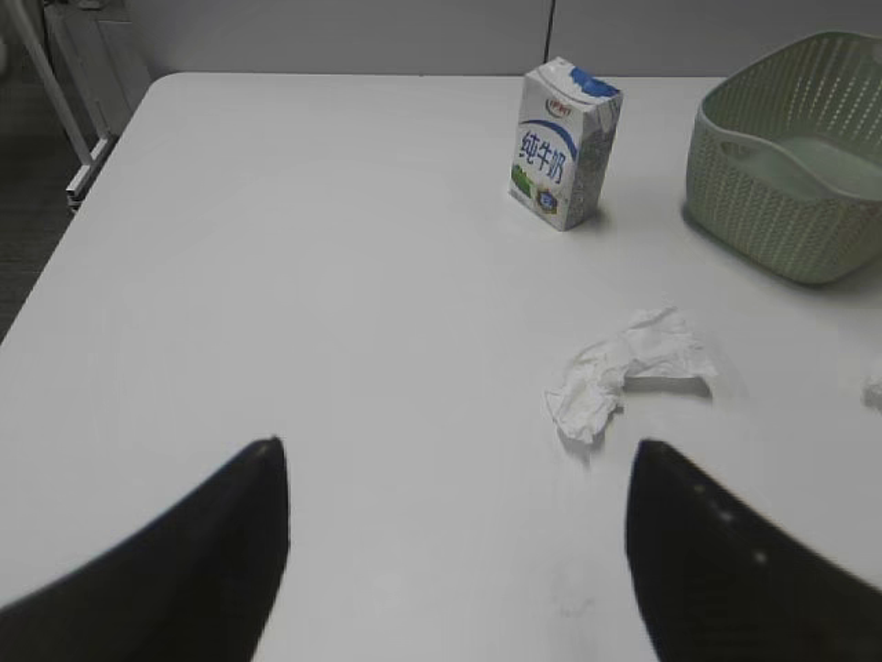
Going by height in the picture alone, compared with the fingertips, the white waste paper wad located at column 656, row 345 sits higher.
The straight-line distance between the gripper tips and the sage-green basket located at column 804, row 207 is 16.0 inches.
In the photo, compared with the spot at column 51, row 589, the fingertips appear higher.
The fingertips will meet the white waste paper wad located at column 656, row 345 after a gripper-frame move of 5.1 inches to the right, 3.9 inches down and 11.6 inches forward.
